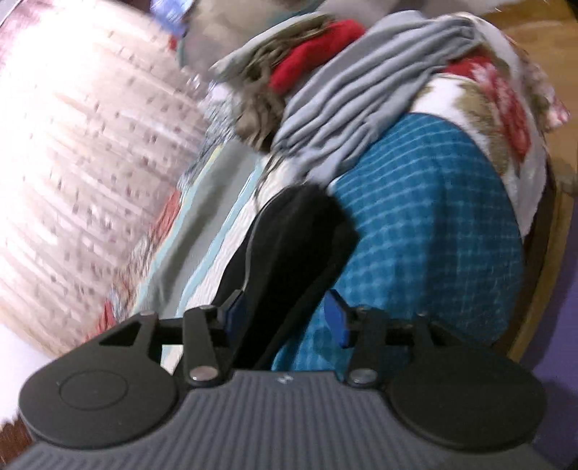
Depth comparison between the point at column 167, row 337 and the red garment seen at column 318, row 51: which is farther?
The red garment seen at column 318, row 51 is more distant.
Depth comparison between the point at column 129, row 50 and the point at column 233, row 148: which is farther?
The point at column 129, row 50 is more distant.
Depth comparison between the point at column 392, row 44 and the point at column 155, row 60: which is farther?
The point at column 155, row 60 is more distant.
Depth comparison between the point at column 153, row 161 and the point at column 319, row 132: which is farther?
The point at column 153, row 161 is more distant.
